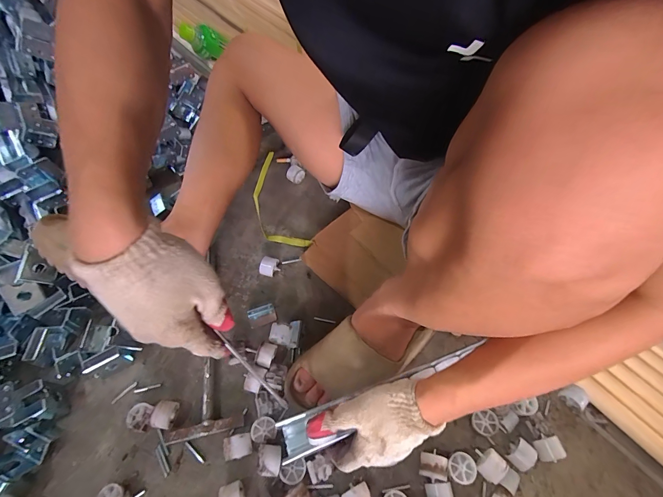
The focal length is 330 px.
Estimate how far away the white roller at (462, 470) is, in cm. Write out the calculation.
Endpoints: (462, 451), (462, 485)
Physical size: about 4.5 cm
Size in the image = 485 - 451 = 34 px
Distance from the camera = focal length * physical size / size in the image = 330 * 4.5 / 34 = 43.7 cm
